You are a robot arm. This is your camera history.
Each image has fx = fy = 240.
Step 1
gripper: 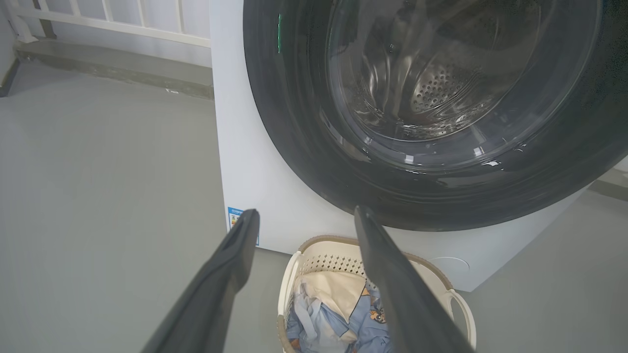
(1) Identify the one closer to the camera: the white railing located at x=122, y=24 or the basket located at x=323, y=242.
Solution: basket
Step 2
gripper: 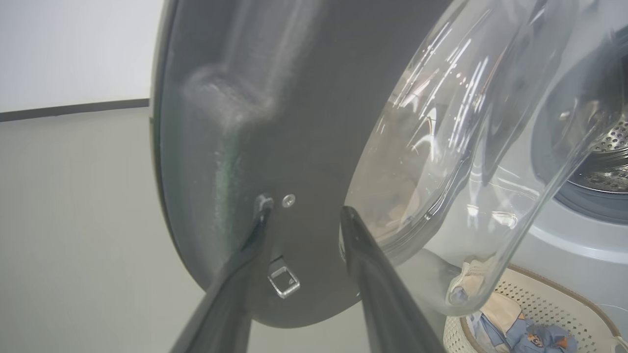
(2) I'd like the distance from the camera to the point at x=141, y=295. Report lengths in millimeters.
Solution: 528
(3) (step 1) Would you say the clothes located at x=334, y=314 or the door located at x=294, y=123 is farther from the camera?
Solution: clothes
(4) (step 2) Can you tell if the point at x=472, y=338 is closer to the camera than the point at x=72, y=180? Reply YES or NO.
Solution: YES
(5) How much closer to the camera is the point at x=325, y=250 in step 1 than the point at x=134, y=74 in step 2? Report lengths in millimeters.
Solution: 625
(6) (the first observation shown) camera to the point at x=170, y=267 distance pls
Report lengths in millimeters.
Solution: 483
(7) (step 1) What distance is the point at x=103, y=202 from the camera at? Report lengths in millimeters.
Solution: 583
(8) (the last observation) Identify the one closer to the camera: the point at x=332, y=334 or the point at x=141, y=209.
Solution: point at x=332, y=334
